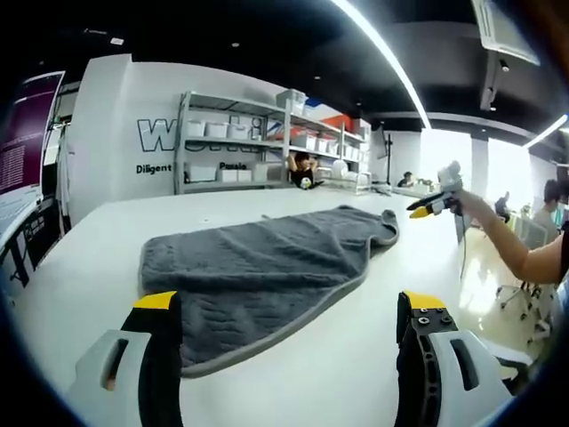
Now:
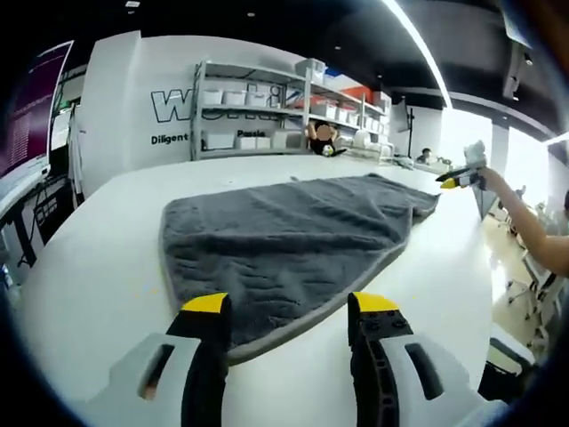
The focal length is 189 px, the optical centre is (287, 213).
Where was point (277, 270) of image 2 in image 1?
[234, 306]
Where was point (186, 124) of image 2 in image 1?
[170, 155]
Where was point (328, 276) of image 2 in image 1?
[277, 311]
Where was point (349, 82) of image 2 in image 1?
[329, 111]
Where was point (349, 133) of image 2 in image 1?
[329, 163]
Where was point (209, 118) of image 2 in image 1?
[192, 150]
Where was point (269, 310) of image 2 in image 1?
[222, 338]
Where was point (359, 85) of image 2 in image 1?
[339, 114]
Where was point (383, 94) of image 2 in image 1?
[362, 121]
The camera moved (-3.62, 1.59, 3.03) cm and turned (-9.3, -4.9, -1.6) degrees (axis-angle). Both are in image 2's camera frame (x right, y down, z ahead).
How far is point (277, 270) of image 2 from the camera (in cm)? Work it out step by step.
Match in image 1: (234, 306)
Lens distortion: too large to triangulate
Estimated depth ≈ 17.3 cm
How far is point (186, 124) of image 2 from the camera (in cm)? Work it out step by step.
Match in image 1: (170, 155)
Lens distortion: too large to triangulate
Estimated depth ≈ 209.1 cm
